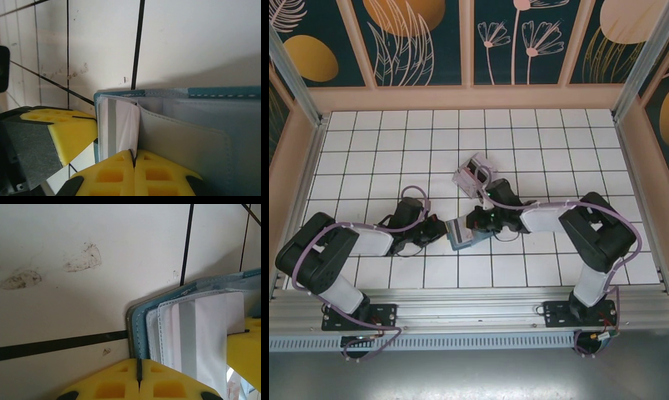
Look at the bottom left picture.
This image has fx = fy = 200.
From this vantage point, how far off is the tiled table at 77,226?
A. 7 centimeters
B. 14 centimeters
A.
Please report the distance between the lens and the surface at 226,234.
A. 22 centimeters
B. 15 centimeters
B.
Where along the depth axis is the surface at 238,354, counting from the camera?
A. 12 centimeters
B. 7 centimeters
A.
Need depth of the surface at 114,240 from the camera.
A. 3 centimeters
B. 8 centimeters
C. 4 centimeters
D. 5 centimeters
B.
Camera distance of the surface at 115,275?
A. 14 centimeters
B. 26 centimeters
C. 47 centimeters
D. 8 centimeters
D.
